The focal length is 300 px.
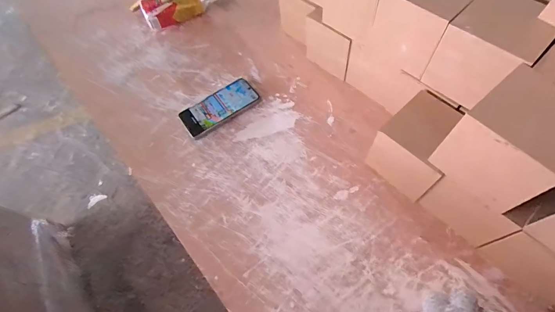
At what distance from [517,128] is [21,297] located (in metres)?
1.326

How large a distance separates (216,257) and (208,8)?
0.600 m

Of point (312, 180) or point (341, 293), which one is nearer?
point (341, 293)

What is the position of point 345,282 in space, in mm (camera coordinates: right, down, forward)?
(102, 191, 456)

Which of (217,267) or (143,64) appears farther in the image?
(143,64)

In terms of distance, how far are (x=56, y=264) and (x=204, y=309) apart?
0.553 meters

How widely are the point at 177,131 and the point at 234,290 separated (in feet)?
1.068

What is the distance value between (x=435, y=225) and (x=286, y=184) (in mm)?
254

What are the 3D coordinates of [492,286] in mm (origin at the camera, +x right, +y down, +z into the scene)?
(321, 194, 452)

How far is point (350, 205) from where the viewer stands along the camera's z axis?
1.703 ft

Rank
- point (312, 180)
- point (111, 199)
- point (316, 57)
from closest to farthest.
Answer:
point (312, 180)
point (316, 57)
point (111, 199)

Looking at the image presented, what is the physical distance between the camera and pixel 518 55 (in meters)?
0.368

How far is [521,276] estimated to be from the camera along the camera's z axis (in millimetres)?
444

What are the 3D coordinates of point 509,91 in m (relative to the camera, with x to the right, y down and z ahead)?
(0.263, -0.073, 0.344)

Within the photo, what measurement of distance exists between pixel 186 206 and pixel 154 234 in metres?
0.882

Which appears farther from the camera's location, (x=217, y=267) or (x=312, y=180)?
(x=312, y=180)

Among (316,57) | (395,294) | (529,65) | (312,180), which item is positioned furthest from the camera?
(316,57)

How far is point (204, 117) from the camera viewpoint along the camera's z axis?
0.615 metres

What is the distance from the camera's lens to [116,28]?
2.553ft

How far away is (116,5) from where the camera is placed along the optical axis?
76.5 cm

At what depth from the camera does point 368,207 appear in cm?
51.4

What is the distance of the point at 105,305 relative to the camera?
45.62 inches

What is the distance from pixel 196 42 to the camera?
2.242 ft
